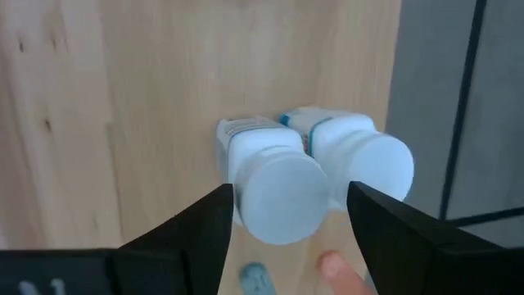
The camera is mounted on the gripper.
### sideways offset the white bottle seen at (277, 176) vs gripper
Left by 0.006 metres.

